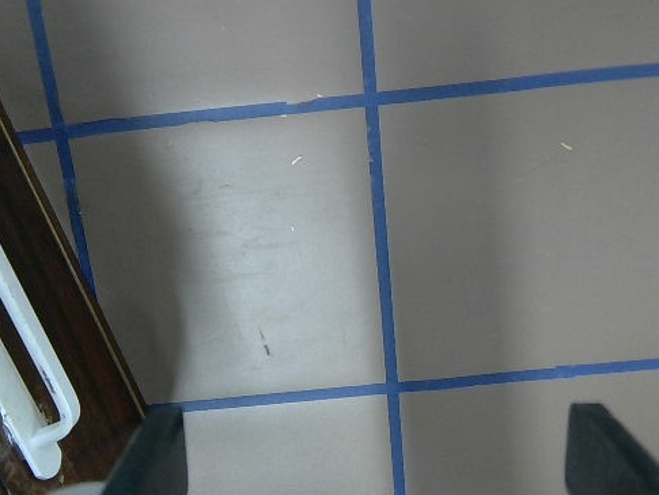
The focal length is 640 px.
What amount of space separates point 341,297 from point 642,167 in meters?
0.251

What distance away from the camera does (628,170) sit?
486 millimetres

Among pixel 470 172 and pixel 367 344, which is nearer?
pixel 470 172

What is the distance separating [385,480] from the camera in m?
0.550

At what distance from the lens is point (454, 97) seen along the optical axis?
475 mm

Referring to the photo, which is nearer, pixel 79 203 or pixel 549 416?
pixel 79 203

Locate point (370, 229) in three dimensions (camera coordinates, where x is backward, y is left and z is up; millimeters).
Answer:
(-498, -32, 14)

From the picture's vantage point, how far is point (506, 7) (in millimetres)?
460

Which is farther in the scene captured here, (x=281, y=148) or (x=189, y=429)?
(x=189, y=429)

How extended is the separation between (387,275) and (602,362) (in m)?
0.194

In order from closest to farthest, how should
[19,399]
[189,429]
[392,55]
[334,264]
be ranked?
[19,399]
[392,55]
[334,264]
[189,429]

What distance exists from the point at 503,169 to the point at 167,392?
32.6 cm

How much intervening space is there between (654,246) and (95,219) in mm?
438

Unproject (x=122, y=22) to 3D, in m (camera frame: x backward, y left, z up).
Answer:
(-0.463, 0.149, 0.163)

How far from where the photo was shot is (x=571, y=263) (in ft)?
1.652

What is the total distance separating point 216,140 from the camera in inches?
18.99

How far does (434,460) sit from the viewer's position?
545 millimetres

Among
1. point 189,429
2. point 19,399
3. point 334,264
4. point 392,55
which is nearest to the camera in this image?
point 19,399

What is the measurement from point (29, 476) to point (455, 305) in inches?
12.76

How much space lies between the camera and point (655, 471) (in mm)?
109

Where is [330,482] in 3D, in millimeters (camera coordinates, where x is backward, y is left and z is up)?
(-550, -1, -205)

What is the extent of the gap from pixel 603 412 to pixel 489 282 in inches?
14.99

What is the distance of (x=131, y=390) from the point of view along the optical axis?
508 mm
